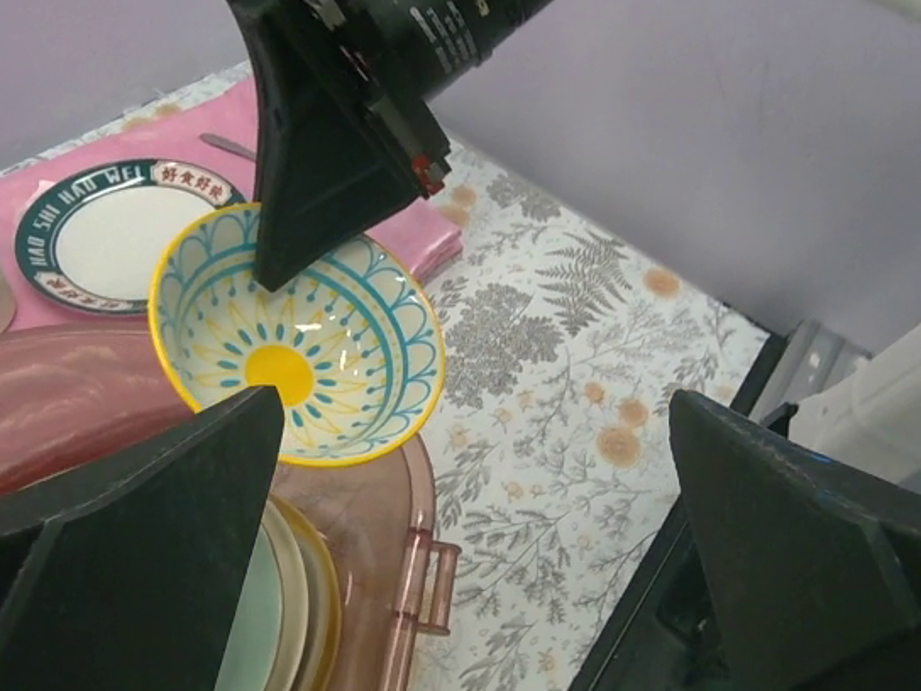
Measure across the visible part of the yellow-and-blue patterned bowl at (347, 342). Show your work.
Real size: about 11.7 cm
Edge pixels: (165, 256), (430, 410)
Size in the image = sqrt((430 - 165)^2 + (410 - 256)^2) = 306 px
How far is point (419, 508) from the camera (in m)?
0.352
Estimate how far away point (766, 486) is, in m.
0.100
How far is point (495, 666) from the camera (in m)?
0.457
